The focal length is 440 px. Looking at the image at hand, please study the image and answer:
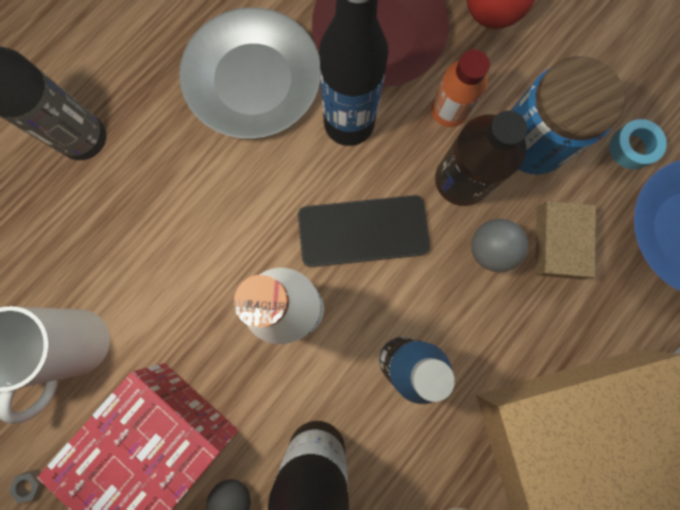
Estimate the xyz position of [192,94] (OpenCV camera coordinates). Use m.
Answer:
(-0.168, -0.184, 0.500)

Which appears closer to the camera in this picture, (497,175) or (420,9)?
(497,175)

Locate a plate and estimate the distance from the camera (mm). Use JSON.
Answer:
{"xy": [250, 72], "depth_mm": 516}

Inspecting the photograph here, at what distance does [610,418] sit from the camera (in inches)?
15.83

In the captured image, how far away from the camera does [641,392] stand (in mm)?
406

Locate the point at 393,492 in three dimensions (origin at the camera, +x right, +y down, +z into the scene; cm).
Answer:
(5.6, 24.7, 45.4)

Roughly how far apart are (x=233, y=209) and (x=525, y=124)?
311 mm

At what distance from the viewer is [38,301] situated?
48.0 cm

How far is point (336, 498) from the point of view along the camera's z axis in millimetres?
307

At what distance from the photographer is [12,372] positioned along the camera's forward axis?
407 millimetres

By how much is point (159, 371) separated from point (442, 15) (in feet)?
1.66

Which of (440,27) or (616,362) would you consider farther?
(440,27)

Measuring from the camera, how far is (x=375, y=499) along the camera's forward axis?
45.3 cm

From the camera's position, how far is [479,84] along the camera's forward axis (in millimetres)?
437

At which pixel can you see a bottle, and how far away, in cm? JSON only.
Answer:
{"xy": [481, 157], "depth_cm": 39.2}

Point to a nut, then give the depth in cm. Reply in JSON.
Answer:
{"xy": [20, 488], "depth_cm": 44.6}

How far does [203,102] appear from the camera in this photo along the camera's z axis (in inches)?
19.73

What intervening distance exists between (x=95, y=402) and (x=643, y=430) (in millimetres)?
542

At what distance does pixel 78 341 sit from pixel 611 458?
50.7 cm

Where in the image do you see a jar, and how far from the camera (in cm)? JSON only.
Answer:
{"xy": [568, 112], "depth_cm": 40.2}

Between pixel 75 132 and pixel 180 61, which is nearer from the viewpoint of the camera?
pixel 75 132
